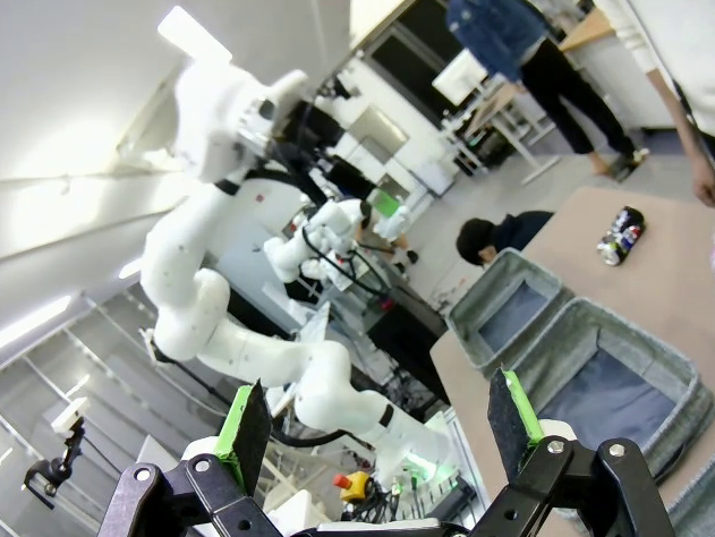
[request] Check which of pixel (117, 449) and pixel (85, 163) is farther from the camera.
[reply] Pixel (117, 449)
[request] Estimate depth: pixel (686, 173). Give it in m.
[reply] Around 1.85 m
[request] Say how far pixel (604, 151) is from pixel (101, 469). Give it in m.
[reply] Around 4.19 m
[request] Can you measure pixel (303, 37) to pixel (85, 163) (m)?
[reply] Around 2.66 m
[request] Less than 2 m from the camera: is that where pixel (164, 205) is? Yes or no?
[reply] No
